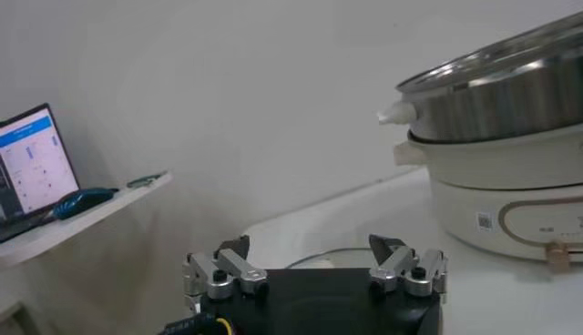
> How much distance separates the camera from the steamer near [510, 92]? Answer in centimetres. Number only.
26.5
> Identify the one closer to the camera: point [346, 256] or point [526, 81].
point [526, 81]
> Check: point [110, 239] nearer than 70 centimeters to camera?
No.
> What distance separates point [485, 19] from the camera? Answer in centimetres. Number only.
61.6
